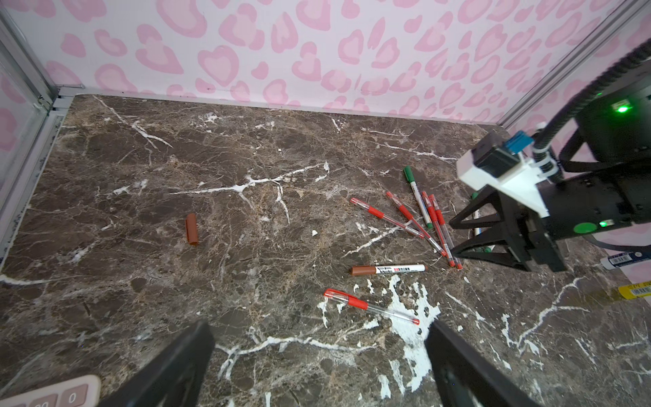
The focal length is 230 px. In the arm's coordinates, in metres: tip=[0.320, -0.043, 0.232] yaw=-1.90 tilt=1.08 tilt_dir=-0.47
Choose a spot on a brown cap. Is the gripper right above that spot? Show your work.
Brown cap: at (360, 270)
Where the gripper would land: (266, 359)
Gap right in the picture: about 0.130 m
Gap up in the picture: about 0.108 m
Picture right, in the arm's axes = (cos(yaw), sin(yaw)) = (cos(-1.90), sin(-1.90)) = (-0.323, -0.946)
Picture up, in the arm's axes = (-sin(yaw), cos(yaw)) = (0.946, -0.323)
Move = gap right * picture right + gap up * picture up = 0.130 * (-0.323, -0.946) + 0.108 * (0.946, -0.323) = (0.060, -0.158) m
Goal = tip + move = (0.320, -0.043) + (0.060, -0.158) = (0.380, -0.201) m
Length of the move = sqrt(0.060^2 + (-0.158)^2) = 0.169 m
Lined up (within 0.02 m)? 0.169 >= 0.02, so no
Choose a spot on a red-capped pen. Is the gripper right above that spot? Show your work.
Red-capped pen: at (337, 295)
Where the gripper would land: (266, 359)
Gap right in the picture: about 0.091 m
Gap up in the picture: about 0.070 m
Picture right, in the arm's axes = (cos(yaw), sin(yaw)) = (cos(-1.90), sin(-1.90)) = (-0.323, -0.946)
Picture up, in the arm's axes = (-sin(yaw), cos(yaw)) = (0.946, -0.323)
Move = gap right * picture right + gap up * picture up = 0.091 * (-0.323, -0.946) + 0.070 * (0.946, -0.323) = (0.037, -0.109) m
Goal = tip + move = (0.320, -0.043) + (0.037, -0.109) = (0.357, -0.152) m
Length of the move = sqrt(0.037^2 + (-0.109)^2) = 0.115 m
Lined up (within 0.02 m)? 0.115 >= 0.02, so no
